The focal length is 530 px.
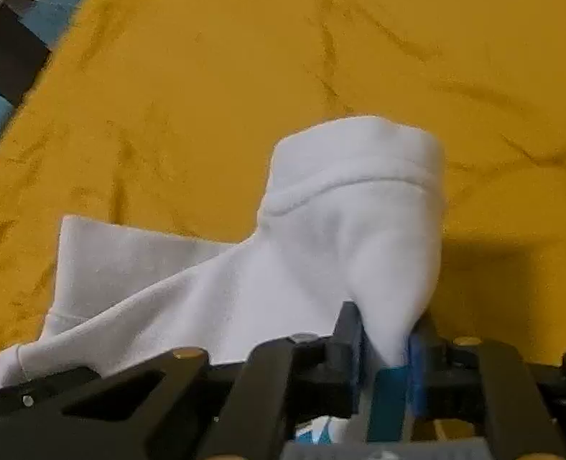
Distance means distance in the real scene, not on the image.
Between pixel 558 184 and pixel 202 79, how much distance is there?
0.393 m

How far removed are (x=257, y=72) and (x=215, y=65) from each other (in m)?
0.088

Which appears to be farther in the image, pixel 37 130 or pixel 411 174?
pixel 37 130

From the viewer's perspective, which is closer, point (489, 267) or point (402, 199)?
point (402, 199)

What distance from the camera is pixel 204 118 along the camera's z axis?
47.2cm

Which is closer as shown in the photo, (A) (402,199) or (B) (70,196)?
(A) (402,199)

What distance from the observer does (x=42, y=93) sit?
38.16 inches

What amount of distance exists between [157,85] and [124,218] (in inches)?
7.63

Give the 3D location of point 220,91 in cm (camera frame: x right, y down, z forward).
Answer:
(-6.0, -12.5, 48.3)

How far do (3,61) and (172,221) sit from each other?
2.373m

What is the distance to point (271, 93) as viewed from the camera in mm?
422

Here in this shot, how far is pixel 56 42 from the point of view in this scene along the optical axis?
211.8 cm

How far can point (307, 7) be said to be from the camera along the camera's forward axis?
461 millimetres

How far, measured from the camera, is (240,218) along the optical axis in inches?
14.30

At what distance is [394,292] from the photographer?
125 mm

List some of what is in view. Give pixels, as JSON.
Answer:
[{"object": "white garment", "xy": [348, 235]}]

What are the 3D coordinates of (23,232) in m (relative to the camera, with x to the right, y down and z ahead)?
(-0.342, 0.009, 0.645)

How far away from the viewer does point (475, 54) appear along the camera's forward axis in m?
0.287
